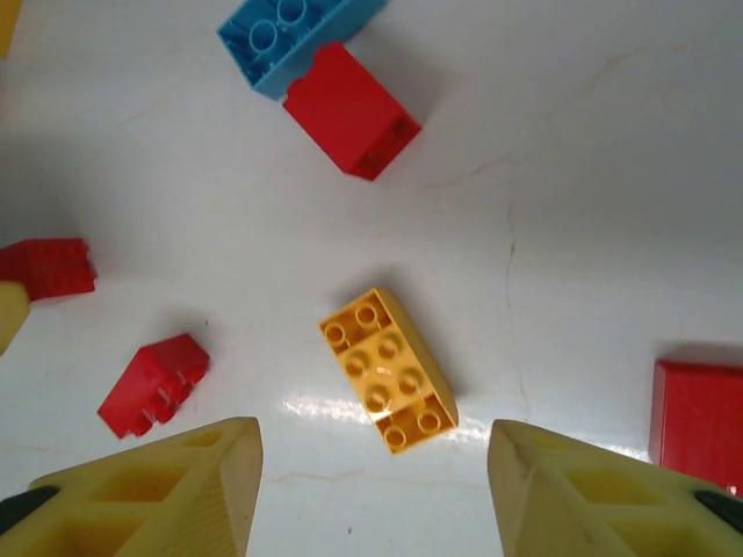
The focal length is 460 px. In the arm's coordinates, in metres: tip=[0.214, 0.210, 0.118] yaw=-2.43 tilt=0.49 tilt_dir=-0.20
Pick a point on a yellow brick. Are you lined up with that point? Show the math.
Yellow brick: pixel (398, 382)
Going straight down, the gripper lands at: (451, 338)
Error right in the image ≈ -0.017 m
Error up in the image ≈ -0.014 m
Image right, in the arm's axes = (cos(yaw), sin(yaw)) = (cos(-2.43), sin(-2.43)) = (-0.757, -0.653)
Image up, in the arm's axes = (-sin(yaw), cos(yaw)) = (0.653, -0.757)
Move = error right × image right + error up × image up = -0.017 × (-0.757, -0.653) + (-0.014) × (0.653, -0.757) = (0.004, 0.022) m
Target = tip + move = (0.214, 0.210) + (0.004, 0.022) = (0.218, 0.232) m
Distance to move = √(0.004² + 0.022²) = 0.022 m
Lined up (within 0.02 m)? 0.022 ≥ 0.02, so no
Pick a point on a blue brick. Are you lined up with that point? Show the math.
Blue brick: pixel (272, 37)
Going straight down, the gripper lands at: (451, 338)
Error right in the image ≈ -0.074 m
Error up in the image ≈ 0.124 m
Image right, in the arm's axes = (cos(yaw), sin(yaw)) = (cos(-2.43), sin(-2.43)) = (-0.757, -0.653)
Image up, in the arm's axes = (-sin(yaw), cos(yaw)) = (0.653, -0.757)
Move = error right × image right + error up × image up = -0.074 × (-0.757, -0.653) + 0.124 × (0.653, -0.757) = (0.137, -0.046) m
Target = tip + move = (0.214, 0.210) + (0.137, -0.046) = (0.351, 0.164) m
Distance to move = √(0.137² + (-0.046)²) = 0.145 m
Lined up (within 0.02 m)? 0.145 ≥ 0.02, so no
